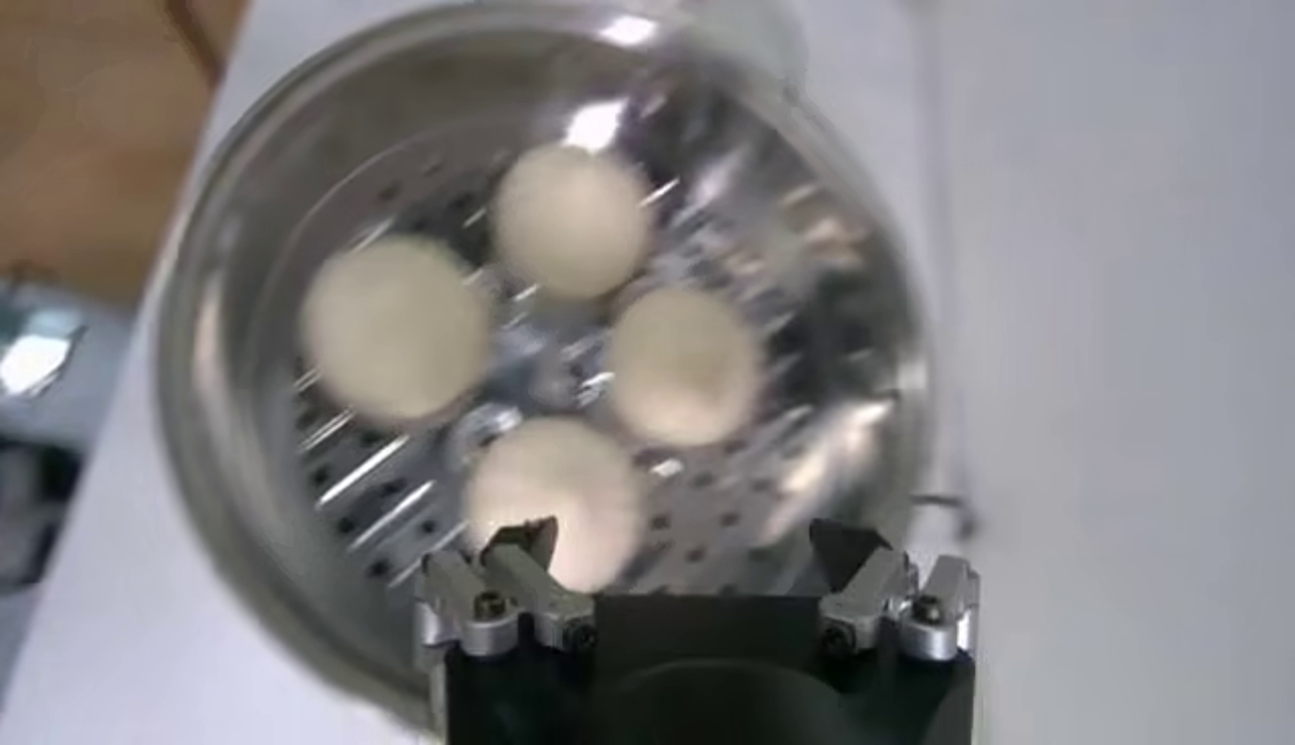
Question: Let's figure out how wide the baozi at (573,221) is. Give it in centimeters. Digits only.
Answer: 7.6

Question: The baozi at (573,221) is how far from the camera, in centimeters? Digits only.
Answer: 31.1

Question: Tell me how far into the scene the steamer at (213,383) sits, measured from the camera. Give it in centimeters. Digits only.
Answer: 23.3

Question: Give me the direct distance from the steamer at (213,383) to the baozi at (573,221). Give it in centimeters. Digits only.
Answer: 15.9

